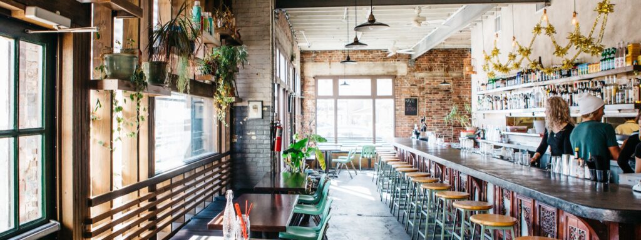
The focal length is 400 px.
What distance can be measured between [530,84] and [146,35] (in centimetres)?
606

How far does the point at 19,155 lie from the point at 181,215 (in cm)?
201

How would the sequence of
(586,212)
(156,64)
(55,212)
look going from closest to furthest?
(586,212) → (55,212) → (156,64)

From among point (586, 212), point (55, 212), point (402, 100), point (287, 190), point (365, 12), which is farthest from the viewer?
point (402, 100)

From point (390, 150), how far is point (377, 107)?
5.00 ft

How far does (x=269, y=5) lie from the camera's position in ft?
19.5

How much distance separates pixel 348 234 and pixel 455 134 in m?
7.66

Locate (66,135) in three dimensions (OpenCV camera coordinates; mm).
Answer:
(-1590, 96, 2479)

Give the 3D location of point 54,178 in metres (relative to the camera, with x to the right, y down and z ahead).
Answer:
(-1.65, 0.36, 2.45)

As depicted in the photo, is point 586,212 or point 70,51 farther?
point 70,51

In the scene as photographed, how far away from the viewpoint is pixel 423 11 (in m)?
7.61

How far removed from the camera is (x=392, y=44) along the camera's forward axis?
10734mm

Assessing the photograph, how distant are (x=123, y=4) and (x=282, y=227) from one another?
5.97 feet

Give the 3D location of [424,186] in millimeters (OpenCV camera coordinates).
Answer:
(1086, 699, 4148)

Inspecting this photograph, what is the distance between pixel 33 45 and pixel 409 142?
610 cm

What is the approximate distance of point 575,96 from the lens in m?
5.69

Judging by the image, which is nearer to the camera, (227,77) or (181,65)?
(181,65)

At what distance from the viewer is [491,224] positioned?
2.70 metres

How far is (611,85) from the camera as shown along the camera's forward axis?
4.98m

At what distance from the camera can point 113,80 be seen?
2.65 m

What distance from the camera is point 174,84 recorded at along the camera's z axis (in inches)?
153

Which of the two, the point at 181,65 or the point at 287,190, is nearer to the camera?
the point at 181,65

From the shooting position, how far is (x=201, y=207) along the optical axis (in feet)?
16.3
